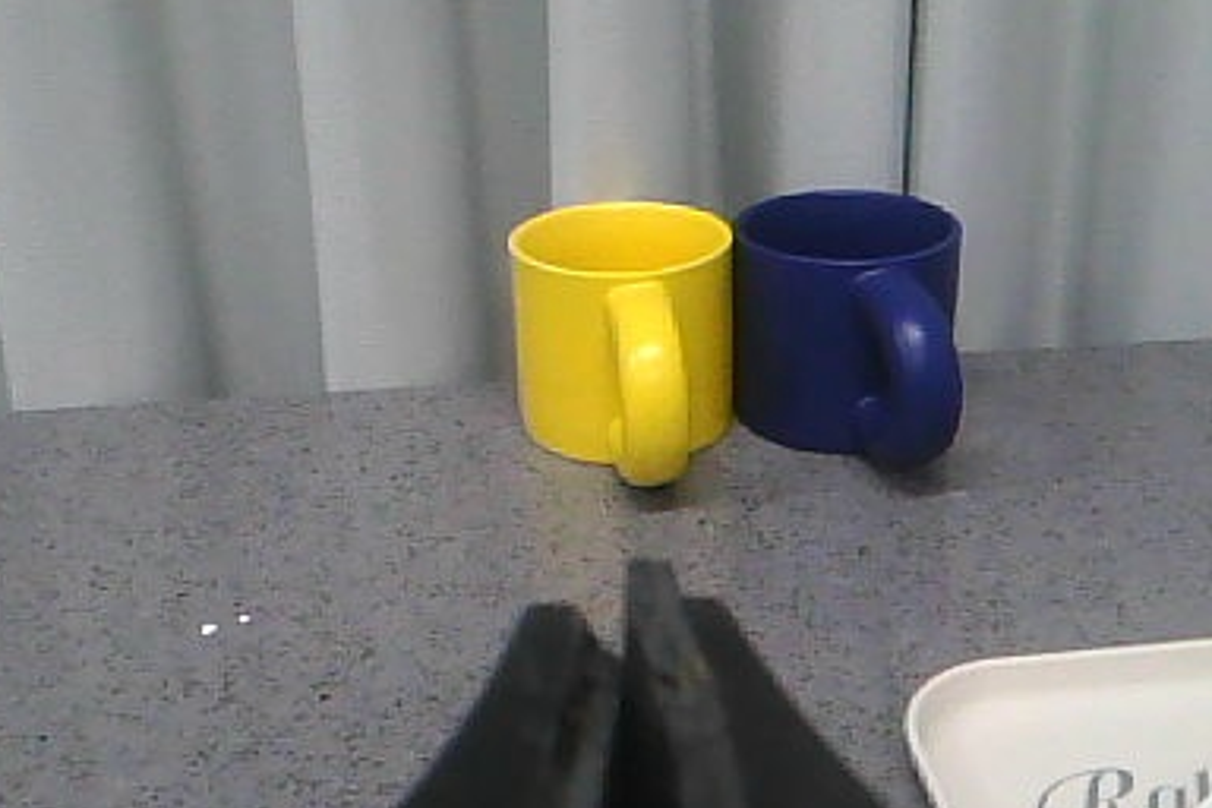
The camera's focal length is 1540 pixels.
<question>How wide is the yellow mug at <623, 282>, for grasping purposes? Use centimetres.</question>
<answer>8.3 centimetres.</answer>
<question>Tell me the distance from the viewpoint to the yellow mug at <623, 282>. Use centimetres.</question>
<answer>56.9 centimetres.</answer>
